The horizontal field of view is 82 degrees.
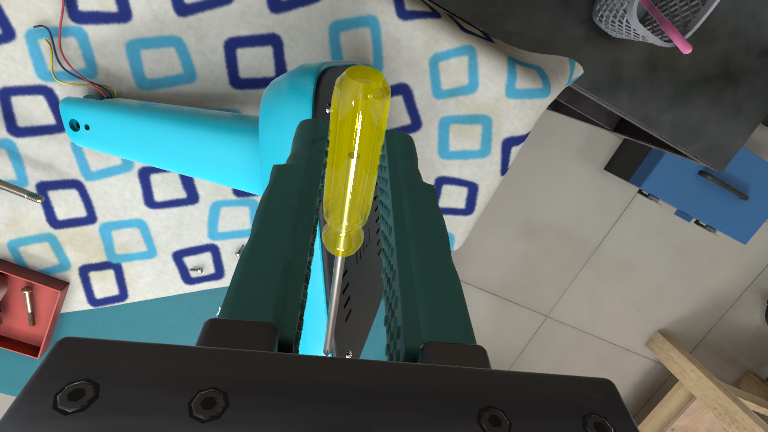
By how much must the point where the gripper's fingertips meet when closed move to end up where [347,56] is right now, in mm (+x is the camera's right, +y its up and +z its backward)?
(-24, 129, -263)

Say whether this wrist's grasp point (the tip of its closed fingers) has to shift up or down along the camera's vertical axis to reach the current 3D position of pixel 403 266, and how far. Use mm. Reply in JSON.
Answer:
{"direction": "down", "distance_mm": 38}

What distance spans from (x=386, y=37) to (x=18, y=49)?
336 millimetres

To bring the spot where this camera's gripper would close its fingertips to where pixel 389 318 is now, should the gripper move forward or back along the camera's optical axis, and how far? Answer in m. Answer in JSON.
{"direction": "back", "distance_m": 0.068}

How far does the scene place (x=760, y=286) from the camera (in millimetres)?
1536

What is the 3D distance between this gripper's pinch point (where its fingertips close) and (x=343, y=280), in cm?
18.7

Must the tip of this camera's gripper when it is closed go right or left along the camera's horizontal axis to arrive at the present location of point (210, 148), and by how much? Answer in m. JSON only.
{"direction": "left", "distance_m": 0.131}

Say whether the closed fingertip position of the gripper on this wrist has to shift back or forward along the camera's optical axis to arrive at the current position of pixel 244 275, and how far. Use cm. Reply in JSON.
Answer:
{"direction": "back", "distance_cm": 7.8}

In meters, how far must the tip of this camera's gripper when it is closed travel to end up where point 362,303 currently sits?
0.251

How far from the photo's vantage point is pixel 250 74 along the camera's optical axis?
0.427 meters

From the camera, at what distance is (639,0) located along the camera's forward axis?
51.1 cm

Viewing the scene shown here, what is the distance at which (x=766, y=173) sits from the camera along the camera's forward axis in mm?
1165

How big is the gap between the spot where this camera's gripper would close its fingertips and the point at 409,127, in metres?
0.305

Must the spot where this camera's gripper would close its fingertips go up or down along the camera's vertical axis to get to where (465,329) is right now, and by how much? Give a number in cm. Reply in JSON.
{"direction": "down", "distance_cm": 4.9}

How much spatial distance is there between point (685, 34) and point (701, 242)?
1232mm

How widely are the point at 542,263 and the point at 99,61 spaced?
1.303 m

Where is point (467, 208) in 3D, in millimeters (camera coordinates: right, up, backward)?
(95, 9, -500)

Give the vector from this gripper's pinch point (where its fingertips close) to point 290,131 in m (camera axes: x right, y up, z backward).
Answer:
(-0.048, 0.027, -0.113)

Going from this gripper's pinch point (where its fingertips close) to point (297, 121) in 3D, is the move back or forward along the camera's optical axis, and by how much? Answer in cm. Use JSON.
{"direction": "forward", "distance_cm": 11.2}

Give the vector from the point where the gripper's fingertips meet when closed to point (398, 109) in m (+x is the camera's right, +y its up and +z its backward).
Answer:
(0.026, 0.083, -0.287)
